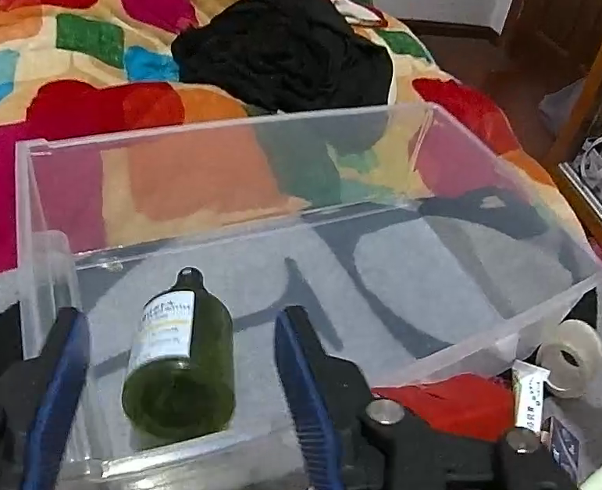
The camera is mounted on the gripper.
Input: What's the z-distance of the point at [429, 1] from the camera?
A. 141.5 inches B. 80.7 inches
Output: B. 80.7 inches
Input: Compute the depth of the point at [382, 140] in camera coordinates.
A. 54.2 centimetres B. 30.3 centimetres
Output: B. 30.3 centimetres
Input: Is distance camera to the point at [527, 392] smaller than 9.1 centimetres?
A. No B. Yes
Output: A. No
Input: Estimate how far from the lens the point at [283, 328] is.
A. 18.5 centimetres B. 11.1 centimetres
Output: B. 11.1 centimetres
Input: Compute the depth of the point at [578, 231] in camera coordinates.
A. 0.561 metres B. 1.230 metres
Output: A. 0.561 metres
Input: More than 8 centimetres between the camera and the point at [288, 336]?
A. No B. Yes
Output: B. Yes
